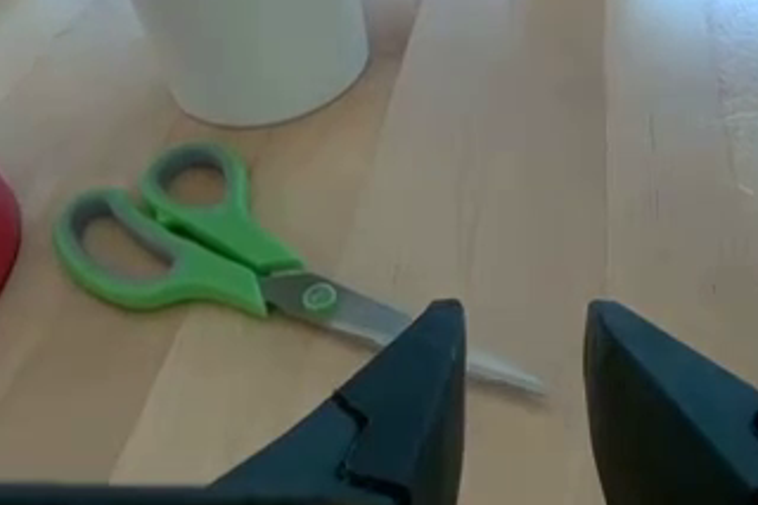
To slide the green-handled scissors near 204,247 away from the centre of the photo, which side of it should you push on, left or right? -> right
With x increasing rightward, is the step dx from the image centre to the green-handled scissors near 204,247 positive? -> no
